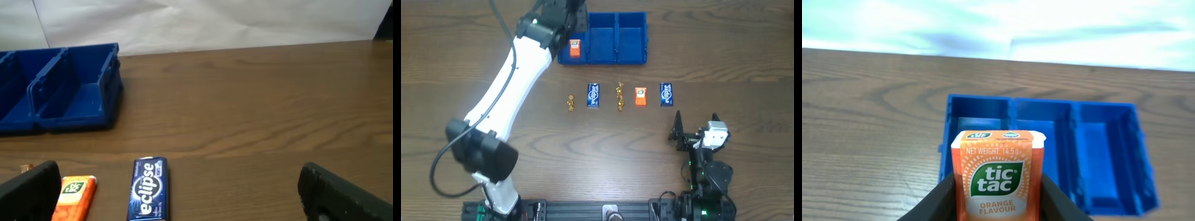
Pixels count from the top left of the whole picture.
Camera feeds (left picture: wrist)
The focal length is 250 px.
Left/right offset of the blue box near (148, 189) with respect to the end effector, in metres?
Left: 0.04m.
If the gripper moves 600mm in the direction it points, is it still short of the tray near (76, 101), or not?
No.
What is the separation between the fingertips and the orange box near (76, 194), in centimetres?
22cm.
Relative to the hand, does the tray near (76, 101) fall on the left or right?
Left.
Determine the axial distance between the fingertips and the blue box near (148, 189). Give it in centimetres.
10cm.
